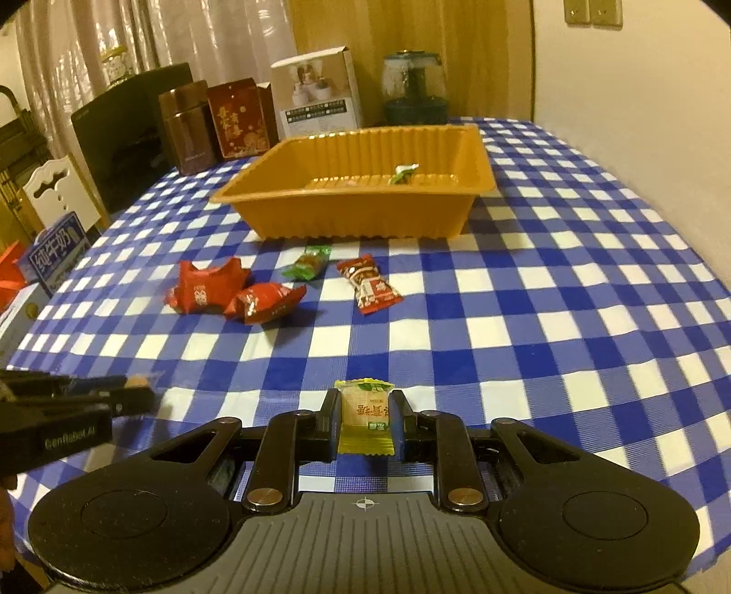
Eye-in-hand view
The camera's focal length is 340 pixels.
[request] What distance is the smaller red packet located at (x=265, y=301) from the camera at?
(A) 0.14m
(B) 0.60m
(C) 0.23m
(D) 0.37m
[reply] C
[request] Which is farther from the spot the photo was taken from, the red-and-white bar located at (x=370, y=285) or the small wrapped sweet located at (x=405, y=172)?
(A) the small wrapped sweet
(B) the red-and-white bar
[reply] A
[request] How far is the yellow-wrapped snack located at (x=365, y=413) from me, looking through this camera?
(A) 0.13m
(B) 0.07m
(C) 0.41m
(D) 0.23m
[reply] A
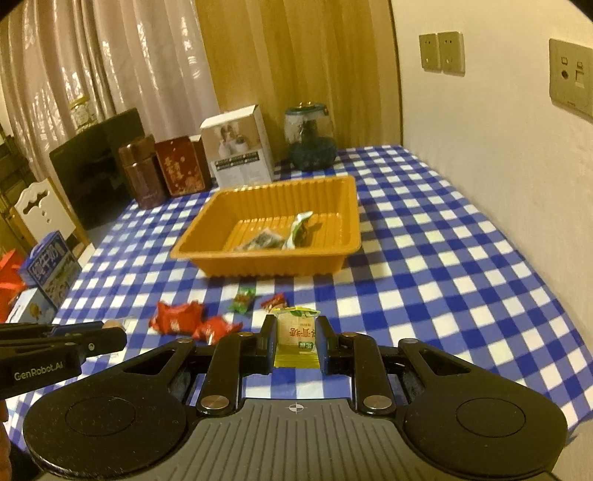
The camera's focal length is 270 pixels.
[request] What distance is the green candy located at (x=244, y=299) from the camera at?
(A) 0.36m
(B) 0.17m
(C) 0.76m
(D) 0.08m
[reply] A
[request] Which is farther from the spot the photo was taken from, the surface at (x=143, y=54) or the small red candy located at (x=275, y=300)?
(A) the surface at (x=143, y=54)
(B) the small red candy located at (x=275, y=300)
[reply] A
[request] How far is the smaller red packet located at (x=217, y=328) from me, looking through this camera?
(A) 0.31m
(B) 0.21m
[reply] A
